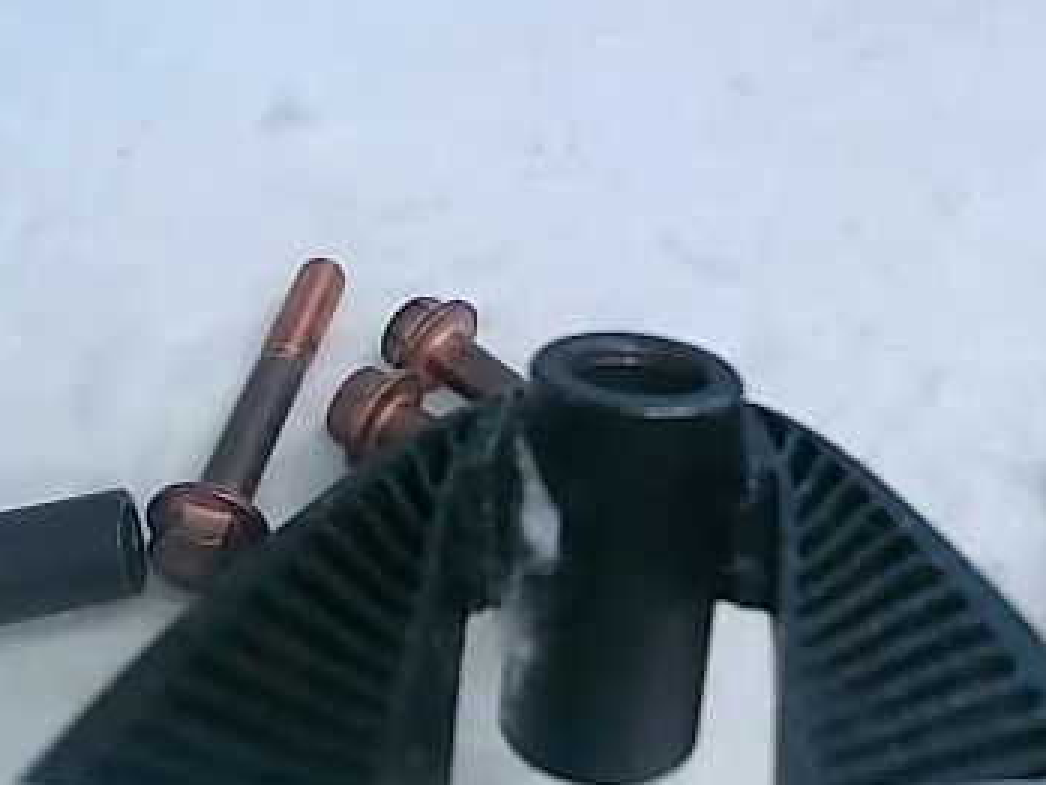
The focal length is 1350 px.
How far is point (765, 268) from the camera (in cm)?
28.3
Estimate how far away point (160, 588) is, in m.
0.226
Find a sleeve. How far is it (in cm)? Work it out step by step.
Location: (621, 543)
Edge pixels: (524, 554), (733, 568)
Span in the image = sqrt((733 - 524)^2 + (568 - 554)^2) = 209 px
Physical span ≈ 2.0 cm
Depth = focal length * physical span / span in the image = 1350 * 2.0 / 209 = 12.9 cm
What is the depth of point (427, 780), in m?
0.098
